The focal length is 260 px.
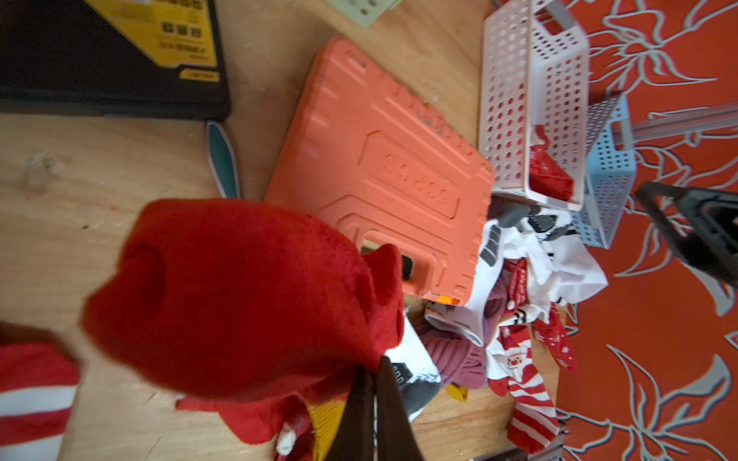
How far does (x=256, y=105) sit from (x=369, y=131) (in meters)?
0.105

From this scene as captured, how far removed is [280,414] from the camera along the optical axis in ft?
0.799

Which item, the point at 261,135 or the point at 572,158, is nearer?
the point at 261,135

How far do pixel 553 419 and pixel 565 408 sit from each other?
32.4cm

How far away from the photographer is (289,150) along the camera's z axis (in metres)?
0.208

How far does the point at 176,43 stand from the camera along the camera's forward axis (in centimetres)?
18.3

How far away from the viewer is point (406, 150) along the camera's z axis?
0.869ft

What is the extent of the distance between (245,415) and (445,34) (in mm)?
492

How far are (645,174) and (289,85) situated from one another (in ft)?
2.889

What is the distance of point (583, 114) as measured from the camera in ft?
1.539

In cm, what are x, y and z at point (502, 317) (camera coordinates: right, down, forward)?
(21.2, 14.5, 42.3)

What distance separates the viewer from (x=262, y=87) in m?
0.239

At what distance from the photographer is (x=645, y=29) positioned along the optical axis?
459 millimetres

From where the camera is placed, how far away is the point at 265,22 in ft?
0.784

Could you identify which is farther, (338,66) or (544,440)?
(544,440)

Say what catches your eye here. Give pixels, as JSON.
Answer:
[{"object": "red sock", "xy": [239, 295]}]

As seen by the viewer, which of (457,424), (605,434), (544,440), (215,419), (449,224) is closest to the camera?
(215,419)

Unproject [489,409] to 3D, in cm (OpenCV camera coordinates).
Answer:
(20.6, 31.0, 45.9)
